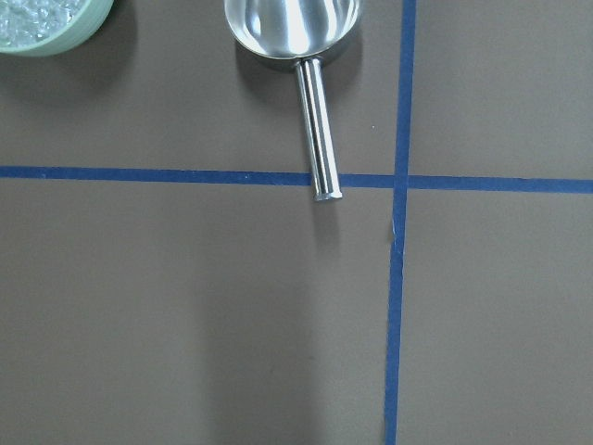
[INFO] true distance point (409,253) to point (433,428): 134 millimetres.
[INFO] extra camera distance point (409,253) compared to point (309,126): 43 millimetres.
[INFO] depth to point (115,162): 346 millimetres.
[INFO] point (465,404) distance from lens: 321 millimetres.
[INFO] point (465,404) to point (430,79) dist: 245 millimetres.
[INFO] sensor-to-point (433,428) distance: 324 millimetres.
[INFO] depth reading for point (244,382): 339 millimetres.
